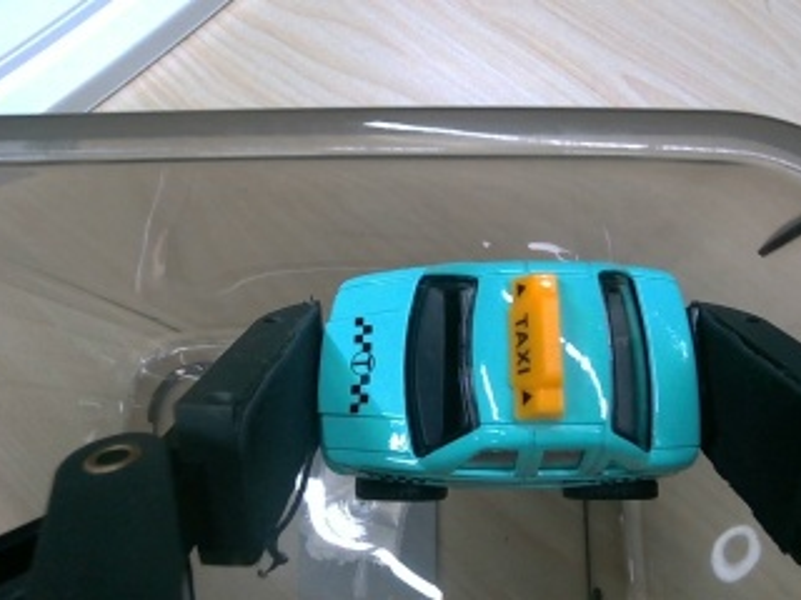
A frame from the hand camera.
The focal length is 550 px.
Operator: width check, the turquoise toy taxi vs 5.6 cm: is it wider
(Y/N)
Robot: N
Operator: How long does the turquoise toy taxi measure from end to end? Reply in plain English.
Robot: At its longest, the turquoise toy taxi measures roughly 5.9 cm.
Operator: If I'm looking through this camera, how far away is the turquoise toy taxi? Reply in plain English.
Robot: Measured from the camera, the turquoise toy taxi is 8.0 cm away.
